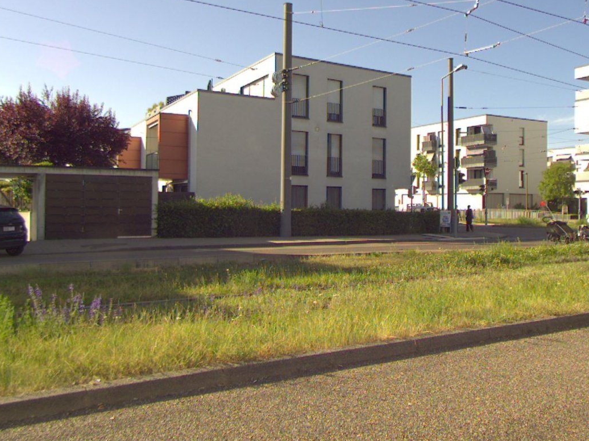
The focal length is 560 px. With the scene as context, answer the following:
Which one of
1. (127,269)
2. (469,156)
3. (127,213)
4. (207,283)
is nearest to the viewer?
(207,283)

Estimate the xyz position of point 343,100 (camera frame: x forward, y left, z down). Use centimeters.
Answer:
(3118, -274, -650)

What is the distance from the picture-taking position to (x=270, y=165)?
94.6 ft

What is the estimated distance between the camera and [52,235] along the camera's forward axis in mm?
20128

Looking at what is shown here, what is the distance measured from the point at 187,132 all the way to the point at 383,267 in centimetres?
1780

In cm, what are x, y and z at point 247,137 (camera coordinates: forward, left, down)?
(2811, 240, -404)

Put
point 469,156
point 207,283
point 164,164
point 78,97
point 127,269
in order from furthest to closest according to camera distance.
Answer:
point 469,156 → point 78,97 → point 164,164 → point 127,269 → point 207,283

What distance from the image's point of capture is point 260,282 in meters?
9.82

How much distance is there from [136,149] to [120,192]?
16.5 metres

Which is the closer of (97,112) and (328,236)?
(328,236)

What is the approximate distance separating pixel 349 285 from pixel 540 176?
64.6 m

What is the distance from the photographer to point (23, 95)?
100ft

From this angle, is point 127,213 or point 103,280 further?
point 127,213

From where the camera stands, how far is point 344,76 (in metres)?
31.2

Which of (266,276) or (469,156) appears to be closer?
(266,276)

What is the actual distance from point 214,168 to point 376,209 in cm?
814

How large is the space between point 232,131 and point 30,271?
17.4 m

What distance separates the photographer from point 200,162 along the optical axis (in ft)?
88.0

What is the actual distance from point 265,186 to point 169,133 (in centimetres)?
546

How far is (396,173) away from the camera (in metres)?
33.4

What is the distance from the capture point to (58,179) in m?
20.4

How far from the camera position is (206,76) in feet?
104

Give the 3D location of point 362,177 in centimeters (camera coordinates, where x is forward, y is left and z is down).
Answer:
(3200, -388, -237)
